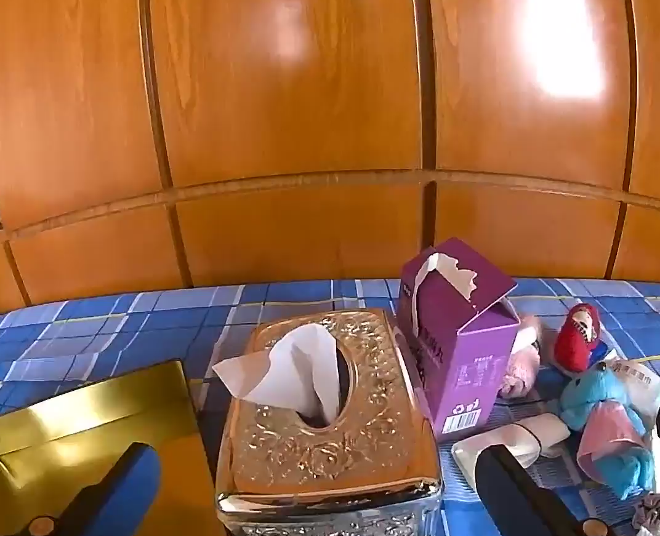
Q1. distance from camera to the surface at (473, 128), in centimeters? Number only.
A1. 50.0

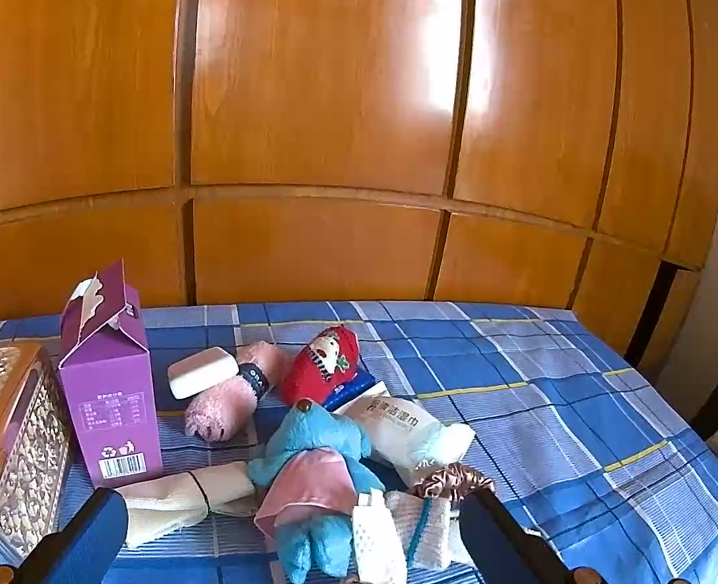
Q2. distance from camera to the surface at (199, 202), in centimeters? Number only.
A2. 49.8

